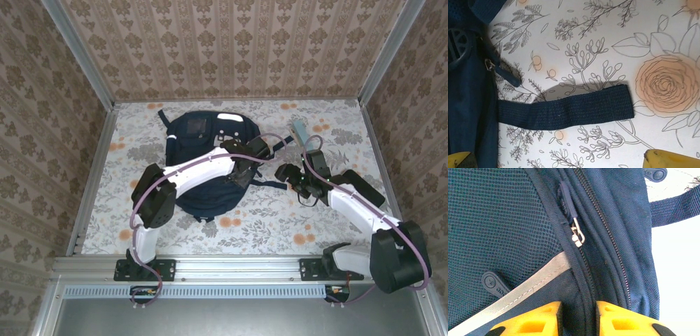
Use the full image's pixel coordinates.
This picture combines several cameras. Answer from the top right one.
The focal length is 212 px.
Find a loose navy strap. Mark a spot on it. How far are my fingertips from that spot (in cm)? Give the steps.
Where the fingertips would meet: pixel (559, 160), depth ≈ 9.3 cm
Loose navy strap: pixel (566, 108), depth ≈ 17.0 cm
Ahead = object depth − fingertip depth = 17.0 − 9.3 = 7.7 cm
Right of the fingertips ≈ 0.6 cm
Down from the fingertips ≈ -1.3 cm
Total distance = √(ahead² + right² + down²) = √(7.7² + 0.6² + (-1.3)²) = 7.8 cm
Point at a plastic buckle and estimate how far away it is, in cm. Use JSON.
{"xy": [456, 46], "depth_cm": 18.1}
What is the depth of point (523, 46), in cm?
19.9
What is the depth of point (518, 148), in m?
0.22
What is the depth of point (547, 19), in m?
0.18
